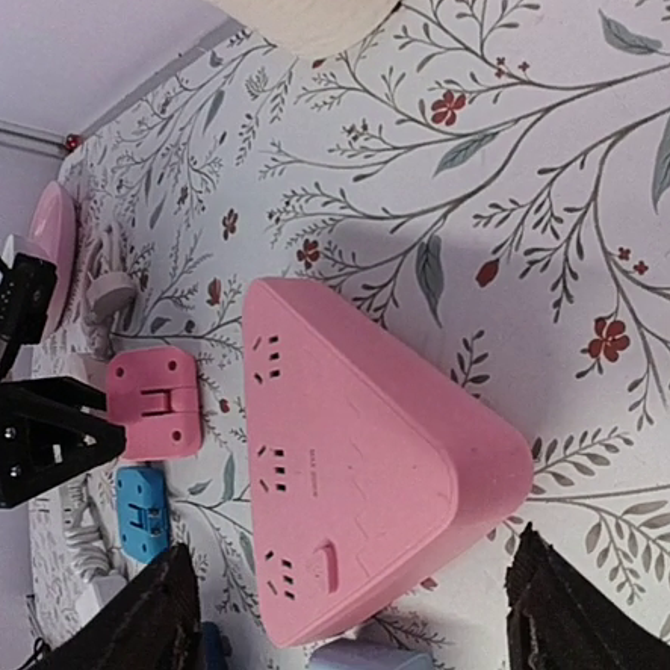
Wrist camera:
Q: How far do I need to slide sideways to line up with the pink socket block at (151, 384) (m)?
A: left 0.112
Q: Forward gap along the tool axis between gripper tips and the pink socket block at (151, 384) (m)? Leave out the unit.
A: 0.172
